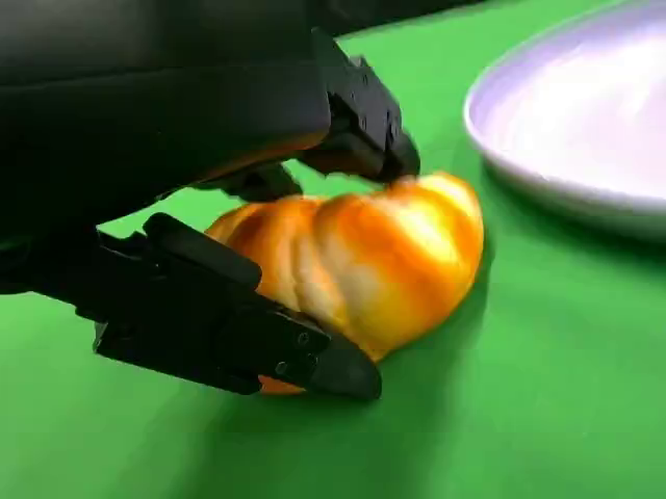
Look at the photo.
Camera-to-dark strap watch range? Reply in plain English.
I can't tell, because I don't see any dark strap watch.
Q: distance between the surface at <497, 88> and the plate @ <584, 114>? Reply in plain English.
About 4.1 centimetres.
Order the bread @ <365, 255> and the surface at <84, 265> by distance to the camera: which is closest? Reply in plain English.
The surface at <84, 265>, I think.
What's the distance to the surface at <463, 52> from the camera position? Reply in plain English.
The surface at <463, 52> sits about 33.2 centimetres away.
